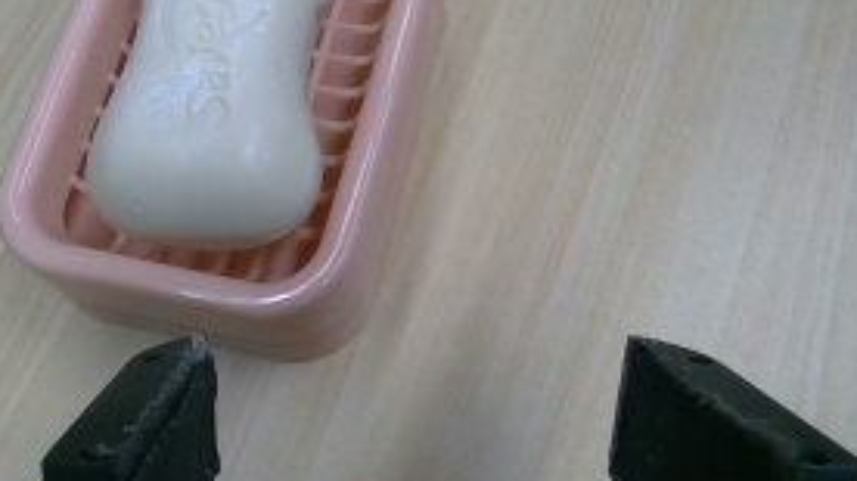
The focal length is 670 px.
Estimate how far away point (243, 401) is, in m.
0.17
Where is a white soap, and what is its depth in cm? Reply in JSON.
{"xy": [203, 162], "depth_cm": 13.4}
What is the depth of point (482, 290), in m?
0.17
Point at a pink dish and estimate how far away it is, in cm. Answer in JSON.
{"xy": [277, 299], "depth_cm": 13.9}
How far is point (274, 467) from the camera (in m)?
0.16
